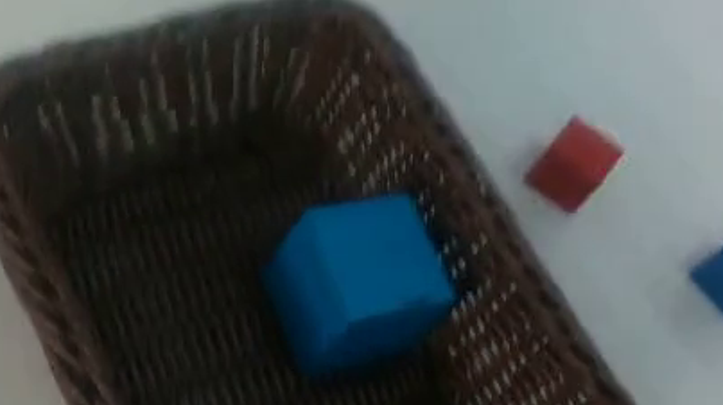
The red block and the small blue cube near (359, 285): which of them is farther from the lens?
The red block
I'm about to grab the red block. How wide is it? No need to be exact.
~38 millimetres
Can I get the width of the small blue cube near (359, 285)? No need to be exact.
~68 millimetres
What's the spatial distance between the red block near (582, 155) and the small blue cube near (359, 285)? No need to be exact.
~167 millimetres
